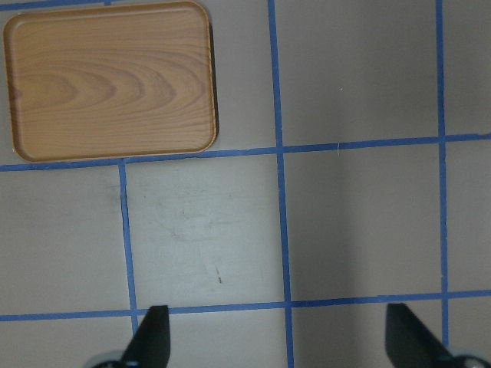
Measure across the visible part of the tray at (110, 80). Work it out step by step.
Real size: about 30.7 cm
Opposite edges: (9, 89), (211, 75)
Size in pixels = sqrt((211 - 9)^2 + (89 - 75)^2) = 202 px
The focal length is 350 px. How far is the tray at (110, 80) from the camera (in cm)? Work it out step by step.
Depth = focal length * real size / size in pixels = 350 * 30.7 / 202 = 53.2 cm
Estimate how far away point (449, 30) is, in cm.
51.5
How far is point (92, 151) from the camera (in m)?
0.538
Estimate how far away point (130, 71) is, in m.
0.528
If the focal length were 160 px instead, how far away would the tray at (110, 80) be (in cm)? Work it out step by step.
Depth = focal length * real size / size in pixels = 160 * 30.7 / 202 = 24.3 cm
